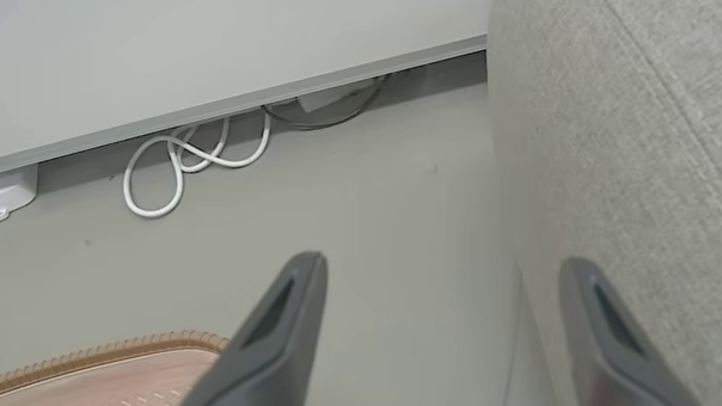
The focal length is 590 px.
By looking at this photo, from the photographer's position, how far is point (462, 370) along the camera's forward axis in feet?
1.60

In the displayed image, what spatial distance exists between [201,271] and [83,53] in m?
0.27

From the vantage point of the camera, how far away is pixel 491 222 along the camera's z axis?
1.948ft

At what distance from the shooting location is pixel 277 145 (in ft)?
2.57

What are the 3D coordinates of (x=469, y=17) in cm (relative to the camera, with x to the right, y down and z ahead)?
(12.6, -21.6, 68.3)

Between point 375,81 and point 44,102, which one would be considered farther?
point 375,81

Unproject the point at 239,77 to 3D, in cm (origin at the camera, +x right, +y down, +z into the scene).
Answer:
(-14.0, -14.6, 72.2)

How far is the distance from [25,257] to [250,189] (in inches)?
11.07

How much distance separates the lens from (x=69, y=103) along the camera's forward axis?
2.399ft

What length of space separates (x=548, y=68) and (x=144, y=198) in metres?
0.63

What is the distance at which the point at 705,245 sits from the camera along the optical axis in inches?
5.66

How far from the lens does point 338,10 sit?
67.1 centimetres

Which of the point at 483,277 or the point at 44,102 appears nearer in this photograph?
the point at 483,277

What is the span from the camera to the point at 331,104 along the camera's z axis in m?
0.80

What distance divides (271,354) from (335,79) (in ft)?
2.20

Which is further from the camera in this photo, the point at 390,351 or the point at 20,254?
the point at 20,254

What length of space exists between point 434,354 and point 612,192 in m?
0.35

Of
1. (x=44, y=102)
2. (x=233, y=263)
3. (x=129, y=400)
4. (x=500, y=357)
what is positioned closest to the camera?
(x=129, y=400)

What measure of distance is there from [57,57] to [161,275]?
262 mm

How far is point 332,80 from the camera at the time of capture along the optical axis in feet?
2.40

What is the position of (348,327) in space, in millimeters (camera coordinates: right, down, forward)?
(-12, 119, 554)

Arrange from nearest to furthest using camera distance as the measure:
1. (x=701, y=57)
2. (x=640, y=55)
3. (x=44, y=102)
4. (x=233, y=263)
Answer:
(x=701, y=57) < (x=640, y=55) < (x=233, y=263) < (x=44, y=102)

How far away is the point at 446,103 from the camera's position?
0.76 metres
